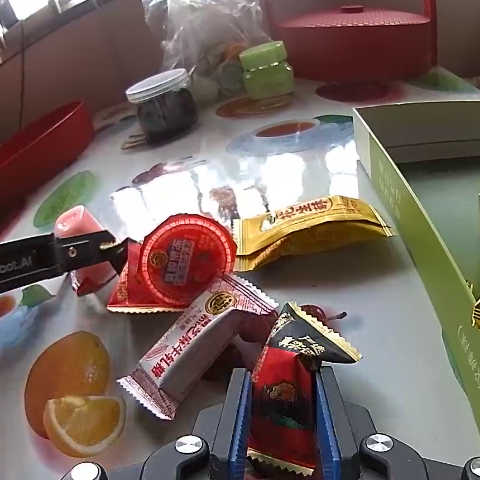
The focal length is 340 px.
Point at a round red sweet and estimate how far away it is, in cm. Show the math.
Location: (188, 250)
Opposite edges: (146, 285), (222, 226)
Size in the image = √((222 - 146)² + (285 - 226)²) = 96 px
Physical size ≈ 4.5 cm
Distance = focal length × physical size / size in the image = 340 × 4.5 / 96 = 15.9 cm
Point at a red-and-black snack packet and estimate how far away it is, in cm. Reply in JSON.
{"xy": [302, 343], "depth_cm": 12.1}
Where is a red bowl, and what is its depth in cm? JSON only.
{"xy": [51, 142], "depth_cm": 32.2}
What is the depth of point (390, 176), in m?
0.164
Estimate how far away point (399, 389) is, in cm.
12.5
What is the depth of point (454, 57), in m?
0.494
